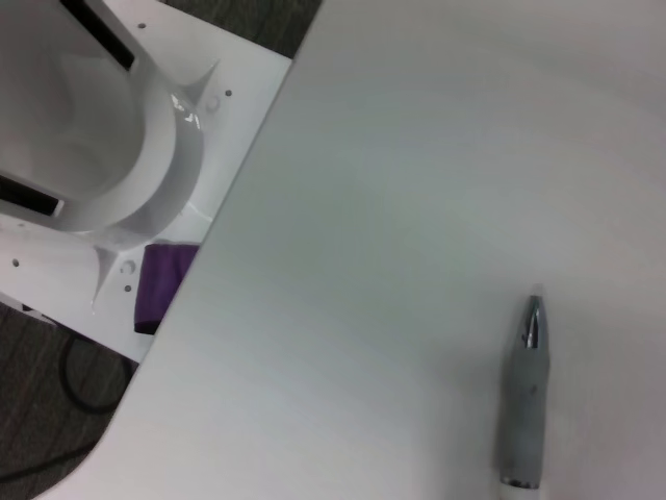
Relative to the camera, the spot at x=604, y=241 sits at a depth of 20 cm.
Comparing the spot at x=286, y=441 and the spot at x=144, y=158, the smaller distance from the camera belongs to the spot at x=286, y=441.
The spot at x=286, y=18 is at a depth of 104 cm.
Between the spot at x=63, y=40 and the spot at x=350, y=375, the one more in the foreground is the spot at x=350, y=375.
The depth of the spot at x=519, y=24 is 21 cm.
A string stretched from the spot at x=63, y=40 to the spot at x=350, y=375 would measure 41 cm.
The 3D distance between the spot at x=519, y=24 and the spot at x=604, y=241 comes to 8 cm.
